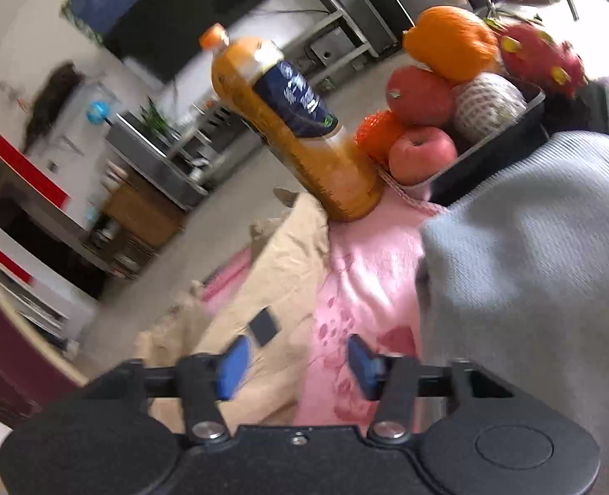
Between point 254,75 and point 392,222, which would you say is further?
point 392,222

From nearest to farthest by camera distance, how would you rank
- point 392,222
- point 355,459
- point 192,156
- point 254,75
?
point 355,459, point 254,75, point 392,222, point 192,156

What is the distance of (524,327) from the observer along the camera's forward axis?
10.6 cm

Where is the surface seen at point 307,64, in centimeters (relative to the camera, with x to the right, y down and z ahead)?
(2.1, -130.2, 193.4)

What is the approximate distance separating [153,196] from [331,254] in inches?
84.05

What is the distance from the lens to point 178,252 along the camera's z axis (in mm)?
2005

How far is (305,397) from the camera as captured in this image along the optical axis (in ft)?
0.80

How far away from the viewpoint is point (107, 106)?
176.7cm

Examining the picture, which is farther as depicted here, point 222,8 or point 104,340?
point 104,340

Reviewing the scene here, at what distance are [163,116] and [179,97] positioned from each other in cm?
18.2

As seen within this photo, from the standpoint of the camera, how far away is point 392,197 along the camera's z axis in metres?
0.36

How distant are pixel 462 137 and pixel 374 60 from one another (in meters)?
2.02

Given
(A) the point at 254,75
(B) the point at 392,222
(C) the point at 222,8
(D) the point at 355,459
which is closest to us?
(D) the point at 355,459

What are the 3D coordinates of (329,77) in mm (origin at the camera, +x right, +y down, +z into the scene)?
(176, -1215, 1988)

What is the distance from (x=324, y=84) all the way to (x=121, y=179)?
1.60 metres

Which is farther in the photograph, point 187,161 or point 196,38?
point 187,161

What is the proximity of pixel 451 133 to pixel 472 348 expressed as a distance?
263 millimetres

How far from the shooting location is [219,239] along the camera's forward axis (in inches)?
63.94

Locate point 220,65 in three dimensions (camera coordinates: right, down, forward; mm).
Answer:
(-81, -179, 258)

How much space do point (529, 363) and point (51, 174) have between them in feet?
9.99

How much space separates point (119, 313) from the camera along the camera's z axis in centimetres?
223.7

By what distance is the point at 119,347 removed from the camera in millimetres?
1807

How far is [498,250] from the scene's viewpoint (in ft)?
0.46
